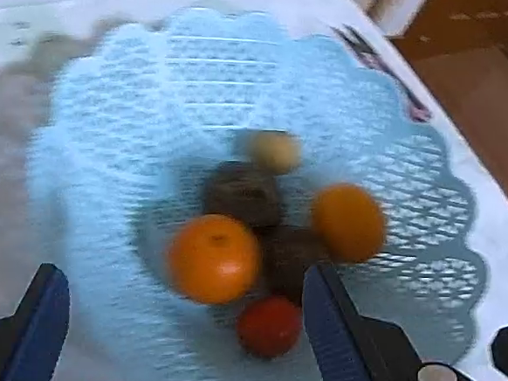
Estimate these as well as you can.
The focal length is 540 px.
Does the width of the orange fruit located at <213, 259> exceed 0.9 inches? yep
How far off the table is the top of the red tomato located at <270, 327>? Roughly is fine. Its top is 1 inch up.
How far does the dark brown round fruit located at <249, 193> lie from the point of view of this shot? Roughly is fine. It's about 10 inches away.
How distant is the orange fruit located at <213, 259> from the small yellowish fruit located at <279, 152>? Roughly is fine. My estimate is 3 inches.
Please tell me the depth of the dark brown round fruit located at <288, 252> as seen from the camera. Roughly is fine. The depth is 9 inches.
